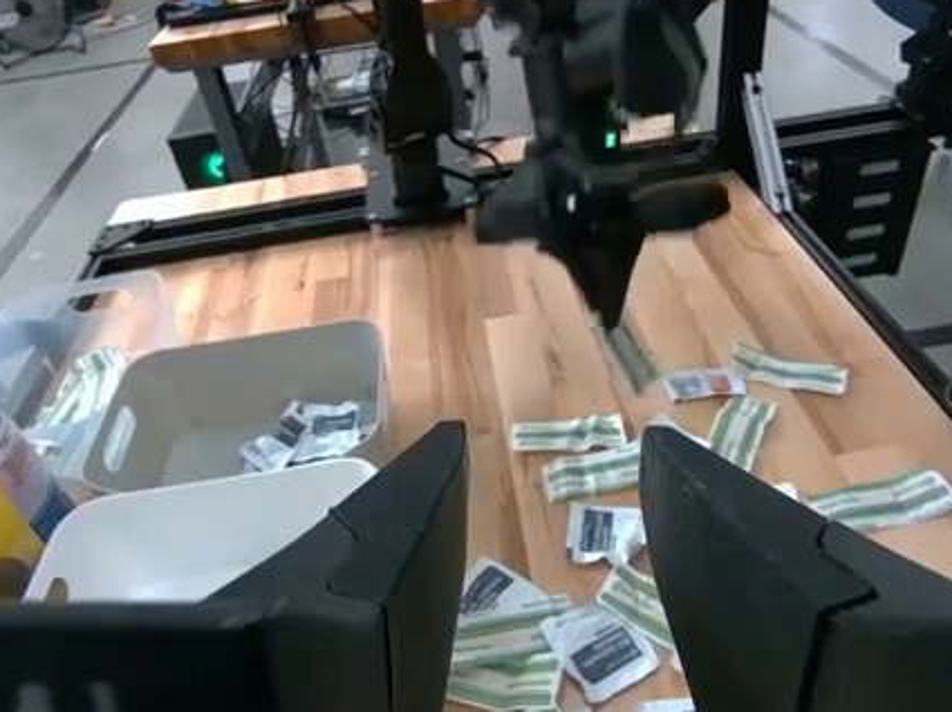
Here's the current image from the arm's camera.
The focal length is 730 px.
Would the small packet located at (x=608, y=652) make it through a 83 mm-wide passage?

Yes

